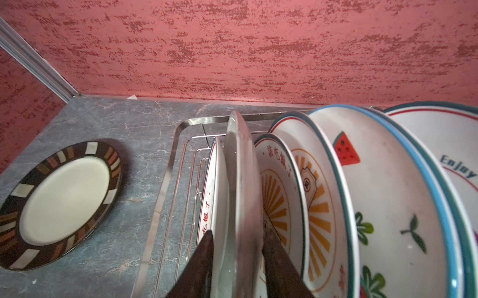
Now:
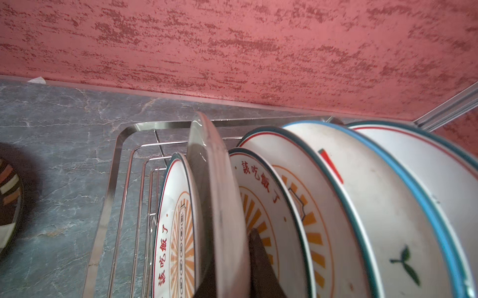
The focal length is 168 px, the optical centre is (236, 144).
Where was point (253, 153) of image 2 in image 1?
[274, 137]
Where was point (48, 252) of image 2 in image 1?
[133, 212]
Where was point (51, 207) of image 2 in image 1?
[136, 182]
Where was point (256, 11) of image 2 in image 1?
[289, 16]
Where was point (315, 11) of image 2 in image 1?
[351, 3]
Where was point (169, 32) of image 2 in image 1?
[216, 48]
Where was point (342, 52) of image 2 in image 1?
[392, 38]
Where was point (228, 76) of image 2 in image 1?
[267, 79]
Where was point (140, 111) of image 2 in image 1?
[195, 115]
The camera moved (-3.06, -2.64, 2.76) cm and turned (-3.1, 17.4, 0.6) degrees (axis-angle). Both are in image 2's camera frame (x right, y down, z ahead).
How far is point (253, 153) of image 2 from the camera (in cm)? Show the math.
In image 1: (274, 137)
Lens distortion: small
Corrected for the turn = (274, 137) rotated by (3.1, -17.4, -0.6) degrees = (222, 128)
Disparity in x = 222 - 253 = -31 px
Pixels from centre = 222 - 236 = -14 px
Depth = (focal length * move right - pixels from centre * move ahead) / disparity = (168 * (-3.06) - (-14) * 2.76) / (-31) = (-514.08 - (-38.64)) / (-31) = -475.44 / (-31) = 15.3 cm
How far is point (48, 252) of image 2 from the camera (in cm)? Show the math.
In image 1: (133, 212)
Lens distortion: small, but non-square pixels can throw off triangulation
Depth ≈ 21.7 cm
